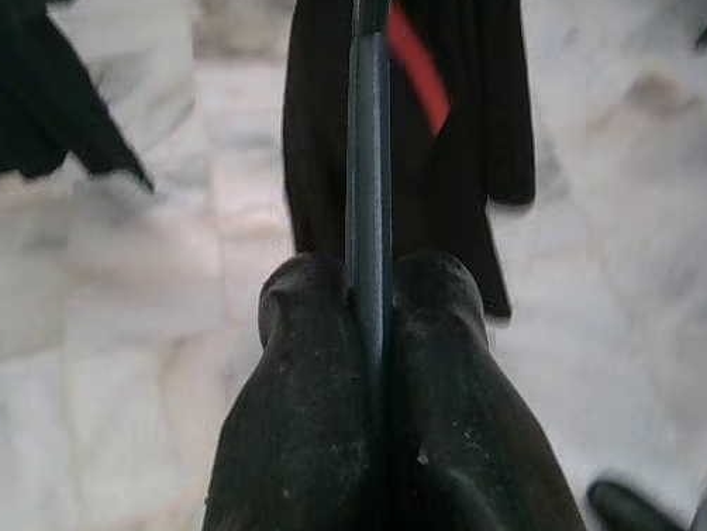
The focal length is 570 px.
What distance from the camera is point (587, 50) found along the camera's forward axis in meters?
1.08

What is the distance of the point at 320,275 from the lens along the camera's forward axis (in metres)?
0.09

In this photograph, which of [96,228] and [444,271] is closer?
[444,271]

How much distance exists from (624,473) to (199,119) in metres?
0.89

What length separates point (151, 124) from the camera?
1038mm

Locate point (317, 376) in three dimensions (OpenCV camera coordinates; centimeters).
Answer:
(-0.4, 1.2, 6.3)

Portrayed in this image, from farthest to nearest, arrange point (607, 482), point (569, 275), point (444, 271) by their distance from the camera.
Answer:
point (569, 275), point (607, 482), point (444, 271)

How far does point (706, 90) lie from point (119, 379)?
1092 millimetres

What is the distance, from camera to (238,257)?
2.957ft

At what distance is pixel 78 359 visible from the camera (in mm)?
833

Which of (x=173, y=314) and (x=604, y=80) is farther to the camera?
(x=604, y=80)

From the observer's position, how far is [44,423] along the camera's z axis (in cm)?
79.5

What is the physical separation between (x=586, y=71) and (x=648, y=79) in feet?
0.35

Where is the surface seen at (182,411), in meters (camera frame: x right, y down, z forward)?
(-0.246, 0.210, 0.796)

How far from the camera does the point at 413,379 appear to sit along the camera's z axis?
6.5cm

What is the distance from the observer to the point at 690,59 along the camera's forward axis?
105.4 cm

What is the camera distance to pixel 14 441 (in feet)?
2.58

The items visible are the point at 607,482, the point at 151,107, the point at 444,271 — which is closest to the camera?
the point at 444,271

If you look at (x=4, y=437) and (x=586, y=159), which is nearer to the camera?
(x=4, y=437)

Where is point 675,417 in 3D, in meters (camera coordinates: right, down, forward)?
(0.432, 0.205, 0.787)

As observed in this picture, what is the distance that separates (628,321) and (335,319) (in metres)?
0.88

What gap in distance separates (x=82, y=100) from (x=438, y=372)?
0.73m

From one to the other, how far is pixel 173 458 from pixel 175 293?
0.25 meters
